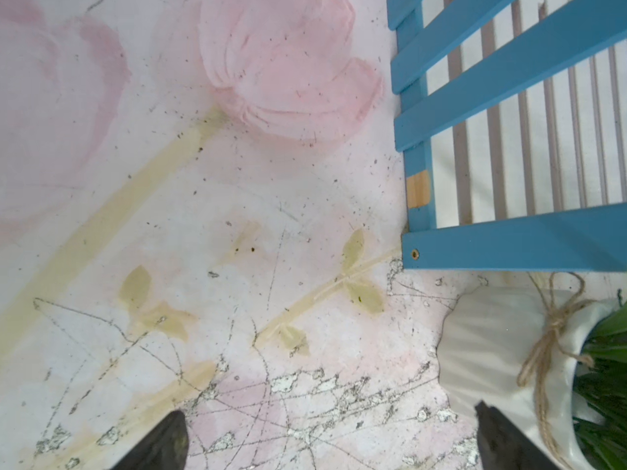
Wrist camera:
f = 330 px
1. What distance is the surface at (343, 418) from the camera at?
From the viewpoint of this photo, the surface at (343, 418) is 0.186 m away.
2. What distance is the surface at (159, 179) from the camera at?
From the viewpoint of this photo, the surface at (159, 179) is 0.164 m away.
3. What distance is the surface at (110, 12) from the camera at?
From the viewpoint of this photo, the surface at (110, 12) is 0.163 m away.
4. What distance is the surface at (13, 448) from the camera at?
From the viewpoint of this photo, the surface at (13, 448) is 0.138 m away.
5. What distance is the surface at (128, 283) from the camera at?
From the viewpoint of this photo, the surface at (128, 283) is 0.156 m away.
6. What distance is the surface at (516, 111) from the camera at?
From the viewpoint of this photo, the surface at (516, 111) is 0.231 m away.
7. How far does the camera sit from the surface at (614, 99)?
Looking through the camera, the surface at (614, 99) is about 0.278 m away.
